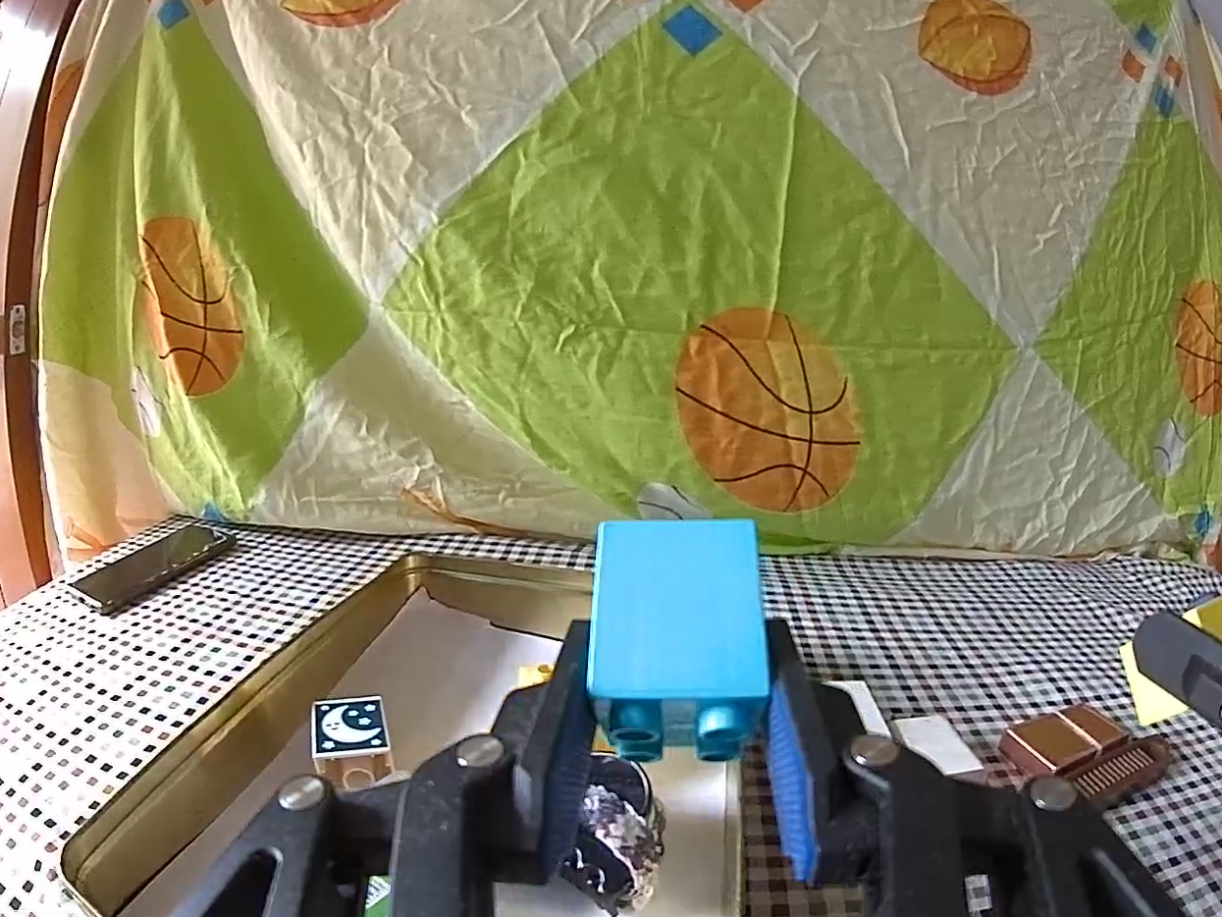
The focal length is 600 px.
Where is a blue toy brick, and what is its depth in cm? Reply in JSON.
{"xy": [680, 663], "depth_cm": 9.9}
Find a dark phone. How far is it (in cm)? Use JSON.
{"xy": [162, 561], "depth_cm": 34.6}
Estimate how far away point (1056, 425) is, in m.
0.488
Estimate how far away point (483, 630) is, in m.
0.336
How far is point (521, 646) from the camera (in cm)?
33.0
